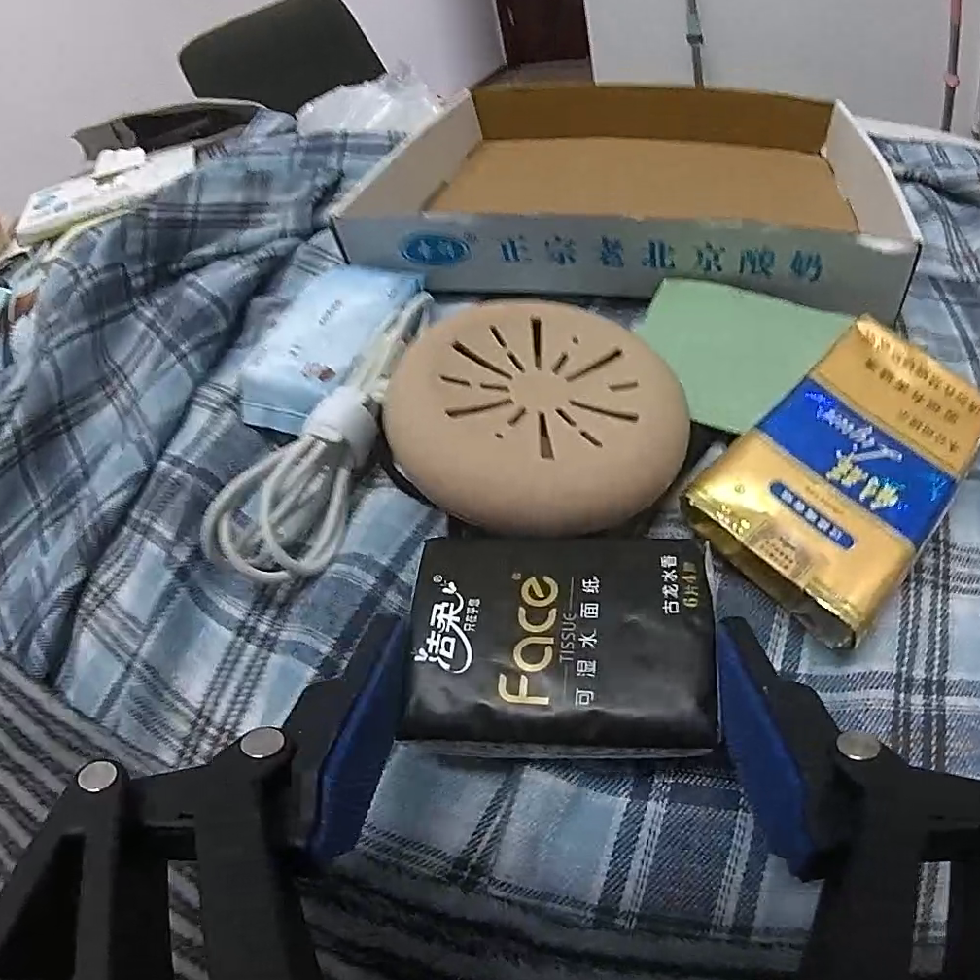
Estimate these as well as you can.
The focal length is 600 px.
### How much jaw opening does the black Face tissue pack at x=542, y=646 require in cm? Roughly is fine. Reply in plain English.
The real width of the black Face tissue pack at x=542, y=646 is roughly 6 cm.

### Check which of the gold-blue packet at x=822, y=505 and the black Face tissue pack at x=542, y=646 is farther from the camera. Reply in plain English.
In this photo, of the gold-blue packet at x=822, y=505 and the black Face tissue pack at x=542, y=646, the more distant one is the gold-blue packet.

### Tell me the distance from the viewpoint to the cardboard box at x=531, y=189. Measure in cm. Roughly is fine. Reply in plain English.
The distance between the lens and the cardboard box at x=531, y=189 is 31 cm.

